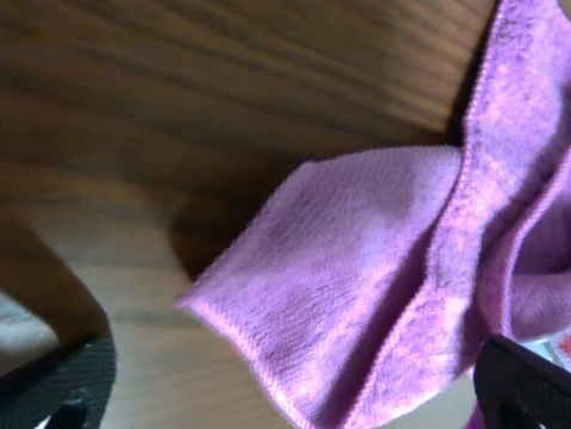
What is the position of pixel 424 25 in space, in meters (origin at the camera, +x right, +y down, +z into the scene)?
(0.045, -0.061, 0.124)

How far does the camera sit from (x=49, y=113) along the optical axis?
77 millimetres

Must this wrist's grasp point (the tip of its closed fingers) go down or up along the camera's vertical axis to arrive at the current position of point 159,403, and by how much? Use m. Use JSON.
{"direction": "down", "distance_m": 0.020}

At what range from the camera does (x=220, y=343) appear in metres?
0.117

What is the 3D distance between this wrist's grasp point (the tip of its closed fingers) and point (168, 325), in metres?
0.033

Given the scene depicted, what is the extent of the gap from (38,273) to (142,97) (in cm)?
4.5

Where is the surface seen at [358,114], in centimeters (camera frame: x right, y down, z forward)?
(2.3, -3.1, 12.0)

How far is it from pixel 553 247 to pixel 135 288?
17.9 cm

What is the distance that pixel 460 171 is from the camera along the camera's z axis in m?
0.139

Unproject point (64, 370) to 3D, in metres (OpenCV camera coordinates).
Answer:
(-0.044, 0.031, 0.076)

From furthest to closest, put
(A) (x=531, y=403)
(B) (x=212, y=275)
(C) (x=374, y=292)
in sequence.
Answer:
(C) (x=374, y=292)
(B) (x=212, y=275)
(A) (x=531, y=403)

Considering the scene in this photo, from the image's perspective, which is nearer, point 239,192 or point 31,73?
point 31,73

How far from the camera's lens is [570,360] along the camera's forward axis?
14.2 cm

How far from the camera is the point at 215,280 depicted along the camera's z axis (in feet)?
0.335

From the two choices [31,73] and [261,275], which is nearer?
[31,73]

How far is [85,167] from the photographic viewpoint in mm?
83

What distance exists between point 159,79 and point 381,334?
10.8 cm

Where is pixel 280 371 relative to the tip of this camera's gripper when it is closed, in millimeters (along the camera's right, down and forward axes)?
(-2, 14, 23)

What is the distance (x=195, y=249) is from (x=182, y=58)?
0.154 ft

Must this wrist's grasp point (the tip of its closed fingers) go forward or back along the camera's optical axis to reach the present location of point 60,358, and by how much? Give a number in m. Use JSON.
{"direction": "back", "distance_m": 0.018}

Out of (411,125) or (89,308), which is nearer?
(89,308)

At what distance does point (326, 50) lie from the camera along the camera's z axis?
10.7 centimetres

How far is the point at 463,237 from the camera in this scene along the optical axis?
14.5 centimetres

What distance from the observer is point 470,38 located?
0.138 metres

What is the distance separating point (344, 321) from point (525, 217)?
0.090 meters

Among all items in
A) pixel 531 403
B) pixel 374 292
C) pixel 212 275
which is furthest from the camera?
pixel 374 292

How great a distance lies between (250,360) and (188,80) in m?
0.078
